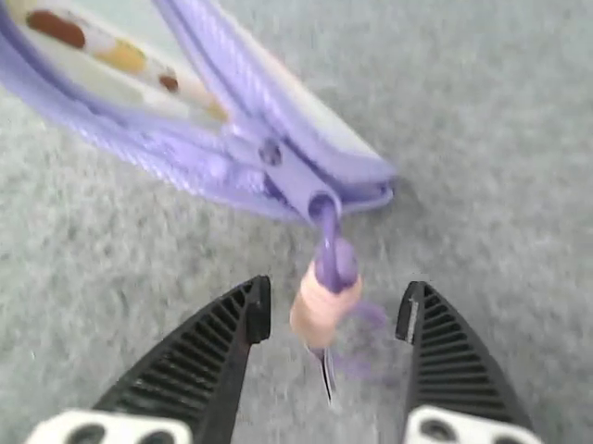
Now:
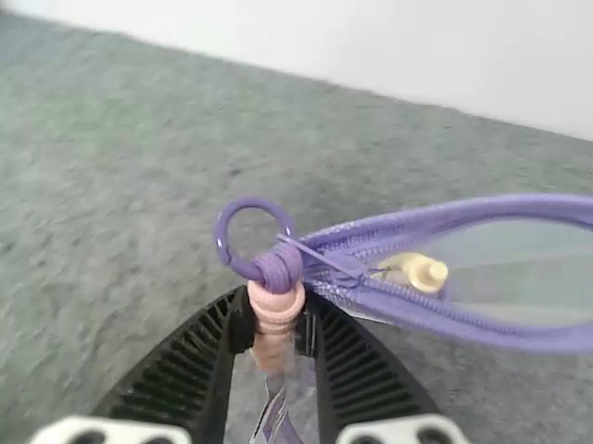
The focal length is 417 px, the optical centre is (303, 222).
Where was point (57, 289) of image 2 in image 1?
[117, 299]
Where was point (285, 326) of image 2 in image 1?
moved
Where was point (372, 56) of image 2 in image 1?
out of view
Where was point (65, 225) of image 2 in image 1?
[122, 218]
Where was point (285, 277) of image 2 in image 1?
moved
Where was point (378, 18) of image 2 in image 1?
out of view
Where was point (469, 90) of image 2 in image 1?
out of view
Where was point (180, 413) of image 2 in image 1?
on the gripper
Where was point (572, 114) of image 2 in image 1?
out of view
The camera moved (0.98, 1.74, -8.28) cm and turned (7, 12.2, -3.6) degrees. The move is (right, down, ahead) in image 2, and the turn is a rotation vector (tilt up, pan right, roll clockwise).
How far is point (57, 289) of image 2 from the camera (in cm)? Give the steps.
In image 1: (117, 299)
Lens distortion: small
Without the rotation = (117, 299) rotated by (-7, -12.2, 3.6) degrees = (-19, 351)
Shift in x = -19 - 57 = -76 px
Pixels from centre = -19 - 303 = -322 px
Depth = (focal length * move right - pixels from centre * move ahead) / shift = (417 * 0.98 - (-322) * (-8.28)) / (-76) = (408.66 - 2666.16) / (-76) = -2257.5 / (-76) = 29.7 cm
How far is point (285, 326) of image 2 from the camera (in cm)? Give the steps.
In image 1: it moved, so can't triangulate
Depth ~ 12.3 cm
